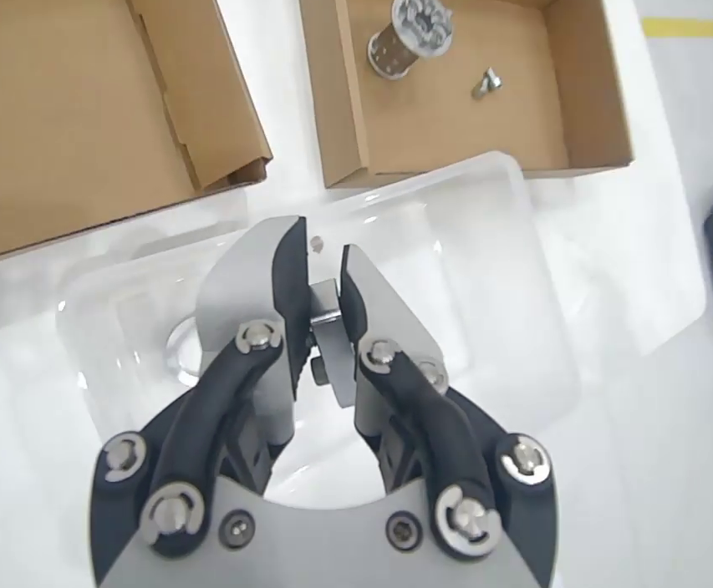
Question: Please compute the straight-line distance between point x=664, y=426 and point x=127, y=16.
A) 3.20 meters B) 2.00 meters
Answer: B

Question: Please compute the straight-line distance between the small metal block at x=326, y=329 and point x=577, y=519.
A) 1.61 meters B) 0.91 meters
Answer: A

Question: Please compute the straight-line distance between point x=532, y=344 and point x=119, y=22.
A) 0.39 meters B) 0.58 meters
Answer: A

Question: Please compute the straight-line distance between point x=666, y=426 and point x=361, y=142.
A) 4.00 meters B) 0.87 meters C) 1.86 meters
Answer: C

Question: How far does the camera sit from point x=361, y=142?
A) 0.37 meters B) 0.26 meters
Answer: B

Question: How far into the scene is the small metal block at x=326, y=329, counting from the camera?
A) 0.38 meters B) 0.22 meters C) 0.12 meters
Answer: C

